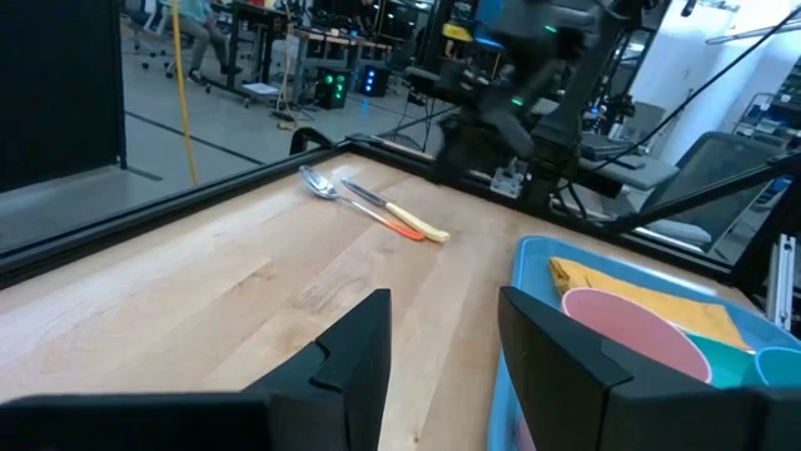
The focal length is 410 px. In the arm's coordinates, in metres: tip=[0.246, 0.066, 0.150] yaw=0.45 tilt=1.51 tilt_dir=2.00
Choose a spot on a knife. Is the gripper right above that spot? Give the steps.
Knife: at (438, 236)
Where the gripper would land: below the image
Offset right in the image ~ 0.075 m
Offset up in the image ~ 0.391 m
Image right, in the arm's axes = (cos(yaw), sin(yaw)) = (cos(0.45), sin(0.45)) = (0.900, 0.435)
Image up, in the arm's axes = (-sin(yaw), cos(yaw)) = (-0.435, 0.900)
Move = offset right * image right + offset up * image up = 0.075 * (0.900, 0.435) + 0.391 * (-0.435, 0.900) = (-0.103, 0.385) m
New position = tip + move = (0.246, 0.066) + (-0.103, 0.385) = (0.143, 0.451) m
Distance to move = sqrt((-0.103)**2 + 0.385**2) = 0.399 m
Lined up (within 0.02 m)? 0.399 >= 0.02, so no
